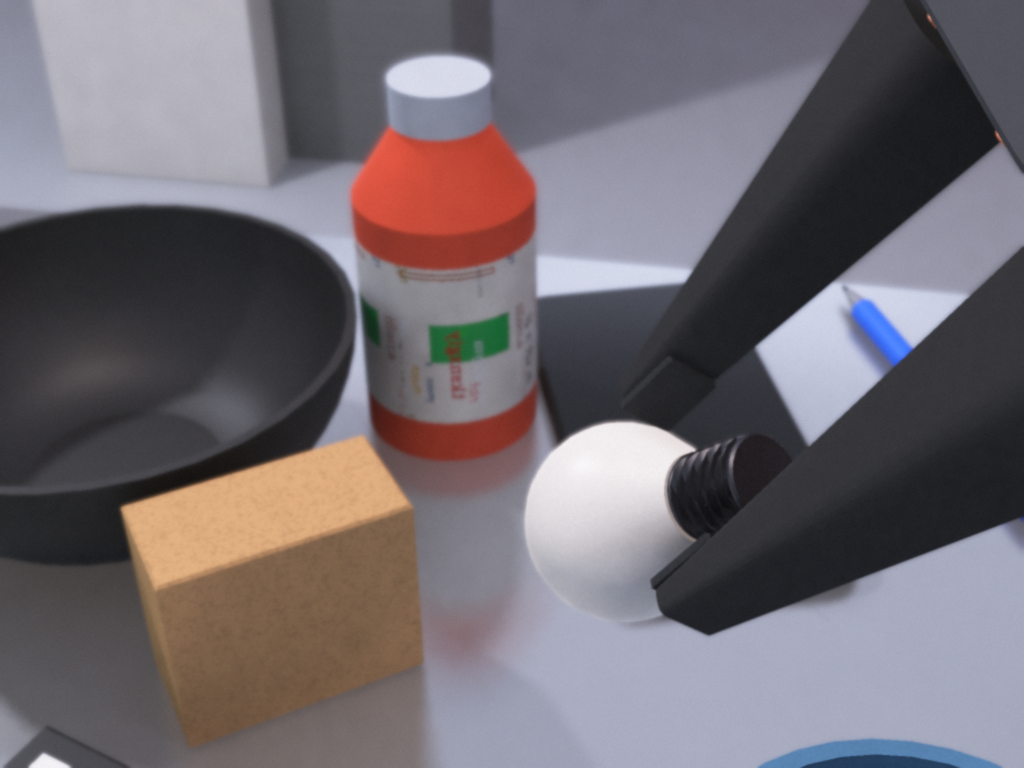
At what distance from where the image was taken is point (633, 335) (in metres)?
0.488

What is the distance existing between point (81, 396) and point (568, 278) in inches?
7.25

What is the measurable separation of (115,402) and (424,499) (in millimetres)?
114

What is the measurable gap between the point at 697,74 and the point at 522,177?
7.285ft

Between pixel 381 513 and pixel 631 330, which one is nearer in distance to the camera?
pixel 381 513

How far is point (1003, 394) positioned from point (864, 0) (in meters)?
2.851

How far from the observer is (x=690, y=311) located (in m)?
0.267

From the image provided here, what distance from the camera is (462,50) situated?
2.191m

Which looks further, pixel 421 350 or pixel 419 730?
pixel 421 350

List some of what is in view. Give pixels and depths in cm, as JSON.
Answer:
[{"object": "bowl", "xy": [155, 364], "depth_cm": 47.3}, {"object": "bottle", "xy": [446, 269], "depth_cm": 40.5}]

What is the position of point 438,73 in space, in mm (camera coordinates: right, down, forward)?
(-21, -89, 401)

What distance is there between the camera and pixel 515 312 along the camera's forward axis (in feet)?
1.392

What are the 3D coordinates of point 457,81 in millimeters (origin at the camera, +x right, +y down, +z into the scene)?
(-15, -85, 397)

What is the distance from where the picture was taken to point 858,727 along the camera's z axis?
355mm

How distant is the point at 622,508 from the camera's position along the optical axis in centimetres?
25.1

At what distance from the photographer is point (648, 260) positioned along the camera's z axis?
2.007m

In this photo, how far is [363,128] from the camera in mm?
2232

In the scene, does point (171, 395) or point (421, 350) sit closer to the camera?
point (421, 350)
